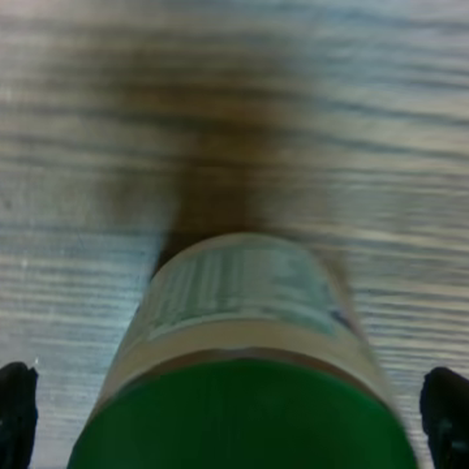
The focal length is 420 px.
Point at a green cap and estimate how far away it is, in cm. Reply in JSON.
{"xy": [250, 412], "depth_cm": 5.9}
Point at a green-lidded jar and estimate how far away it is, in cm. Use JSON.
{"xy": [245, 386], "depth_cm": 6.2}
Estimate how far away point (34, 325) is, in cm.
14.0
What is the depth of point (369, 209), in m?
0.12
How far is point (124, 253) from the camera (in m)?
0.13
